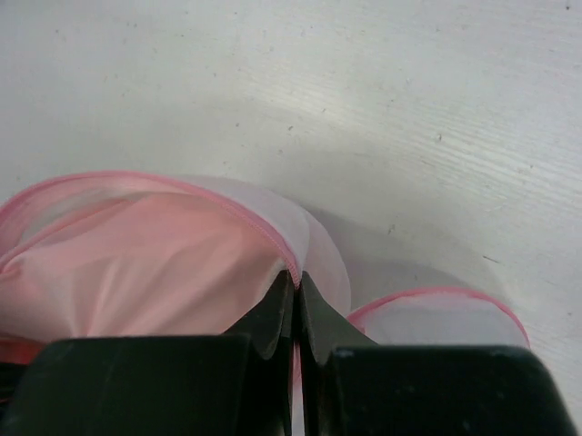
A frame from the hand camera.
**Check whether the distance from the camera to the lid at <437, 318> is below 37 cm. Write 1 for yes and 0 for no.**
1

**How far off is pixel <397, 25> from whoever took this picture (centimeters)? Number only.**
22.5

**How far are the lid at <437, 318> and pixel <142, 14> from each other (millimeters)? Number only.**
329

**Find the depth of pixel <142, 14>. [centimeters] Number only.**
29.4

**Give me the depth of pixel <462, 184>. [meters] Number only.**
0.221

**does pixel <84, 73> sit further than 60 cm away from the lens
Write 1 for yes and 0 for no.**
0

